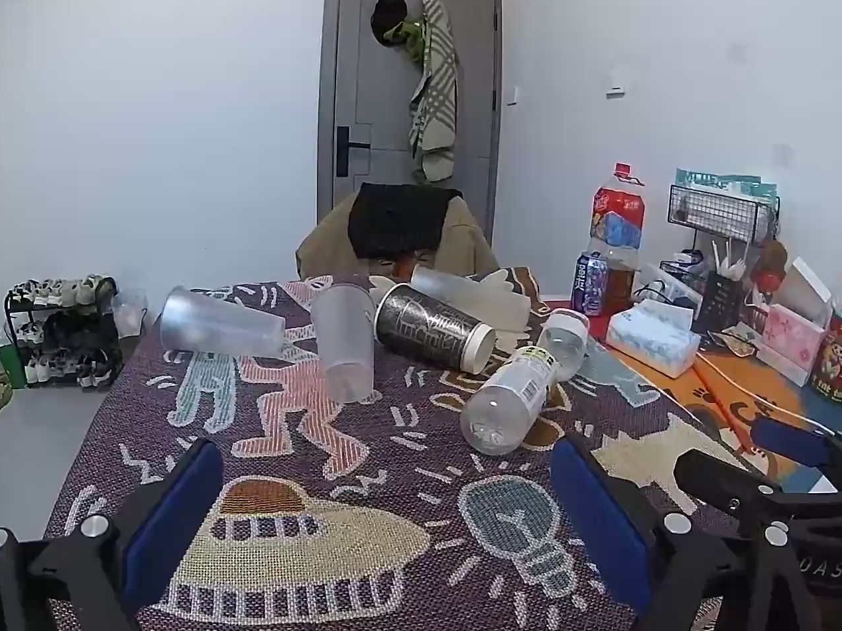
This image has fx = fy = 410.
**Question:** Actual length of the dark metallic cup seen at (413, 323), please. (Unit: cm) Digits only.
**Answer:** 15.3

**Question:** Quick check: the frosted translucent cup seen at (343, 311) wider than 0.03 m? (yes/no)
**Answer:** yes

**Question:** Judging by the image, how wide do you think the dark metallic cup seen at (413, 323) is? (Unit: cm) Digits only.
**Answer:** 7.4

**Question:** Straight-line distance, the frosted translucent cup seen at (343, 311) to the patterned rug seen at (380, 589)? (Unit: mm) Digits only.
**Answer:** 330

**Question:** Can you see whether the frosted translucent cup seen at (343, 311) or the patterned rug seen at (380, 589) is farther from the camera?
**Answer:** frosted translucent cup

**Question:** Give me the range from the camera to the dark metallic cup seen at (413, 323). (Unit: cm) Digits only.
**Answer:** 49.8

